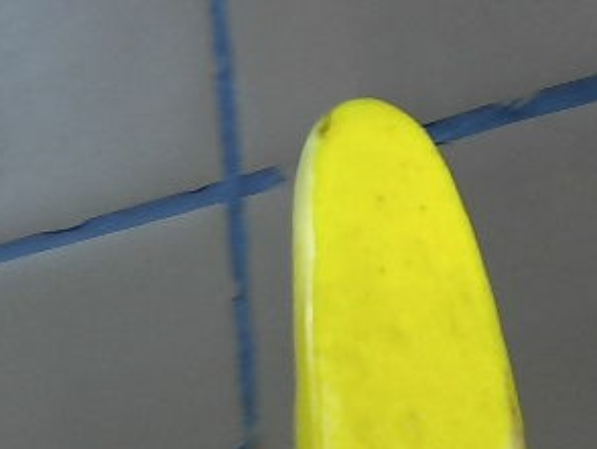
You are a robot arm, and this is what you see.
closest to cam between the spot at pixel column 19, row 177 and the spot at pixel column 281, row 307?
spot at pixel column 281, row 307
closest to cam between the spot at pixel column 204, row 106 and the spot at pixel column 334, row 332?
spot at pixel column 334, row 332
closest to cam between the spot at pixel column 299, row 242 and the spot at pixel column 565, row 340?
spot at pixel column 299, row 242
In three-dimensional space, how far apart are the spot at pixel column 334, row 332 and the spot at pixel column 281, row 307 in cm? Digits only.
26.3
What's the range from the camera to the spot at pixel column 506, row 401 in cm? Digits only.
12.5
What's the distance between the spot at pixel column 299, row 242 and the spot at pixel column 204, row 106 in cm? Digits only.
30.3
